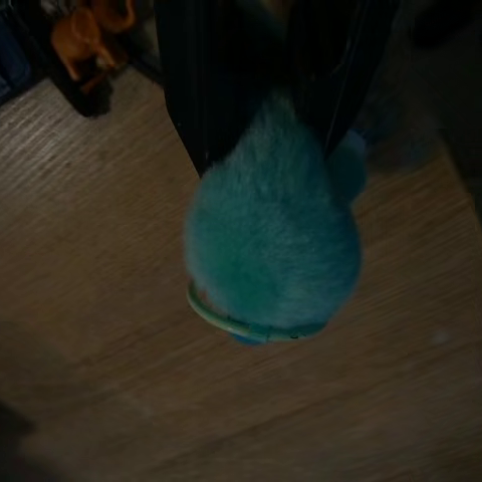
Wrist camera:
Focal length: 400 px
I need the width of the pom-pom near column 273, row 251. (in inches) It measures about 1.6 inches.
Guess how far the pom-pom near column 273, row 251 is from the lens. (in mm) It's 78 millimeters away.
